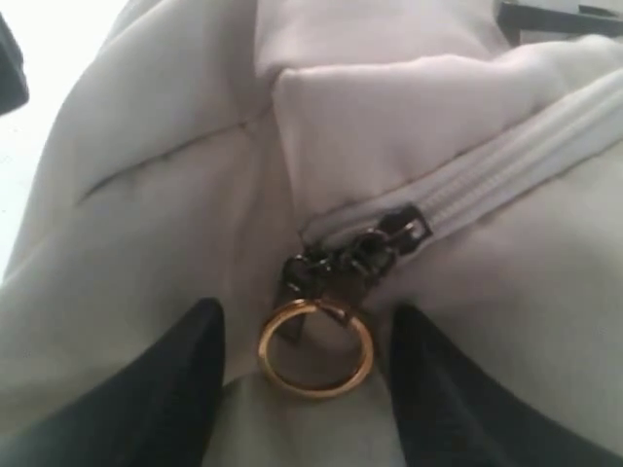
larger camera distance pixel column 25, row 436 or pixel column 96, row 266: pixel column 96, row 266
pixel column 165, row 116 depth from viewpoint: 4.7 inches
estimated depth of pixel column 416, row 239: 4.2 inches
range to pixel column 88, row 138: 4.7 inches
camera depth of pixel column 287, row 419: 4.4 inches
